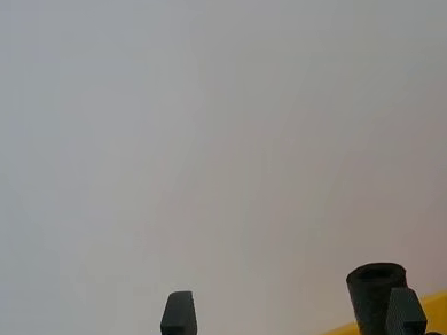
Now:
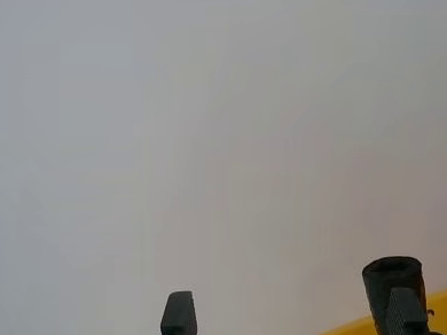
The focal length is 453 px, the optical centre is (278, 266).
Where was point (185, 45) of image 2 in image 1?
[169, 49]
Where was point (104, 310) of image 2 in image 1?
[88, 317]
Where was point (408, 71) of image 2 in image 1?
[394, 77]
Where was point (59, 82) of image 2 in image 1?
[40, 85]
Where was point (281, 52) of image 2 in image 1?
[266, 56]
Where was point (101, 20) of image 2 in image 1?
[83, 22]
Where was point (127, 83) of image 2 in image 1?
[110, 87]
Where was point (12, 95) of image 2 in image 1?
out of view
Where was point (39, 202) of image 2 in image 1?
[20, 207]
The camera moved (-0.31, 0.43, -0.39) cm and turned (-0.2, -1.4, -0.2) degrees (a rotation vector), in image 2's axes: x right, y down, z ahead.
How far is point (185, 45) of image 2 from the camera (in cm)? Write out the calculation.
In image 1: (169, 49)
Lens distortion: small
Corrected for the turn = (169, 49) rotated by (0.2, 1.4, 0.2) degrees = (181, 48)
Disparity in x = 181 - 185 = -4 px, too small to triangulate
Depth by eye ≈ 44.9 cm
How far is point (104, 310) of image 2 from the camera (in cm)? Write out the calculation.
In image 1: (88, 317)
Lens distortion: small
Corrected for the turn = (88, 317) rotated by (0.2, 1.4, 0.2) degrees = (101, 314)
Disparity in y = 314 - 310 = 4 px, too small to triangulate
Depth by eye ≈ 52.9 cm
